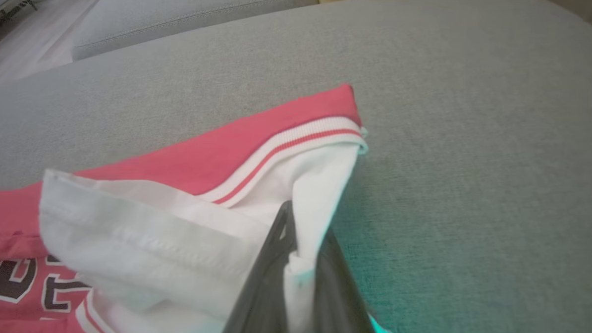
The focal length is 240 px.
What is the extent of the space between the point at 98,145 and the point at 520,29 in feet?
1.38

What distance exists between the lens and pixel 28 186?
0.19 m

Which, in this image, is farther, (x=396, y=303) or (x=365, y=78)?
(x=365, y=78)

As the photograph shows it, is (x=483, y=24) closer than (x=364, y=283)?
No

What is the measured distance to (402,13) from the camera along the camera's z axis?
11.31 inches

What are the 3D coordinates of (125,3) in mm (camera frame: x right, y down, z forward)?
(-371, -354, 543)

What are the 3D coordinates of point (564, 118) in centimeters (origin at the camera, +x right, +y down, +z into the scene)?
(19.7, -3.6, 17.1)

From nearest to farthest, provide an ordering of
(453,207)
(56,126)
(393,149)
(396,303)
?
1. (396,303)
2. (453,207)
3. (393,149)
4. (56,126)

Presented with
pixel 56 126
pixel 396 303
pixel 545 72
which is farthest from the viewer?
pixel 56 126

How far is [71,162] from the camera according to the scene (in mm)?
208

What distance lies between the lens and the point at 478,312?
4.53 inches

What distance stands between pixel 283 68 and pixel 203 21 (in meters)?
0.37

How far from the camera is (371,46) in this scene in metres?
0.25

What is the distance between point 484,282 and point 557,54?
232mm

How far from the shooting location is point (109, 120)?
0.769 feet

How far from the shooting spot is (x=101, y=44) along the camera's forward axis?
0.52m

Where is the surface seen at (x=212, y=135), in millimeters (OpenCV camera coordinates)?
(-63, -23, 185)

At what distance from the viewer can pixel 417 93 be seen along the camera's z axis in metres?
0.20

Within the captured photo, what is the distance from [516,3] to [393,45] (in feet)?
0.62

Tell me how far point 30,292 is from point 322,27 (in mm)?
333

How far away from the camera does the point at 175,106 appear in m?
0.23
